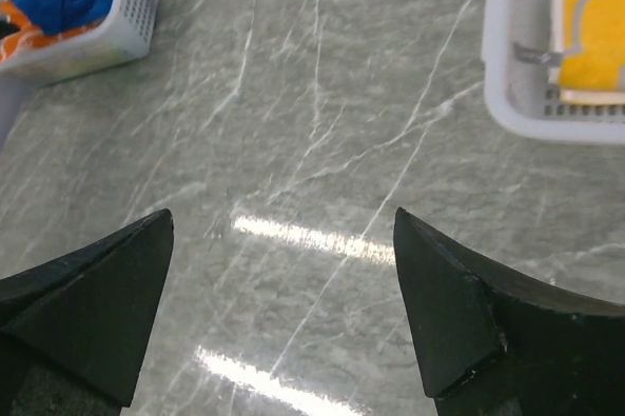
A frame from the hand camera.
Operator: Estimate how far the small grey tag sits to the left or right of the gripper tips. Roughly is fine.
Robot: 0.19 m to the right
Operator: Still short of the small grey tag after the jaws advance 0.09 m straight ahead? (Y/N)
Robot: Y
